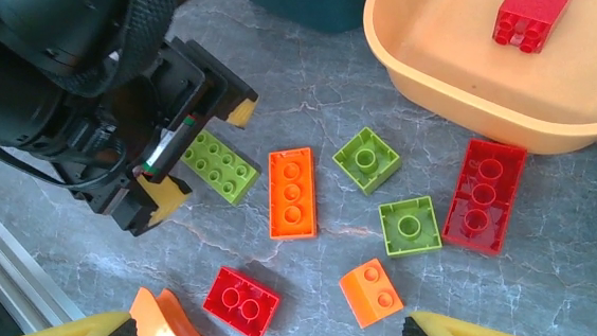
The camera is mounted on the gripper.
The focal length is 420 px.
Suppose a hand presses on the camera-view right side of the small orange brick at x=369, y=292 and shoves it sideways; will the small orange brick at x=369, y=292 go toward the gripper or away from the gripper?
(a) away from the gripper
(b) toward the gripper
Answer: (b) toward the gripper
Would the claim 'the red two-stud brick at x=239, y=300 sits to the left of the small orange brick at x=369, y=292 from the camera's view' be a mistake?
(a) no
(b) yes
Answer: (a) no
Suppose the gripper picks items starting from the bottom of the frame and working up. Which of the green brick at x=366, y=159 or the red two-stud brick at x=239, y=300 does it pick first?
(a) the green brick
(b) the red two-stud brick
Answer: (b) the red two-stud brick
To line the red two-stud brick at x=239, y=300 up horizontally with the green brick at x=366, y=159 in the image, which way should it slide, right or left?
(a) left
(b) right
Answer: (b) right
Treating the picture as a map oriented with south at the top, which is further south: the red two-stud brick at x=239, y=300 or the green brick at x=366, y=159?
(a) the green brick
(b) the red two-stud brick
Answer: (a) the green brick
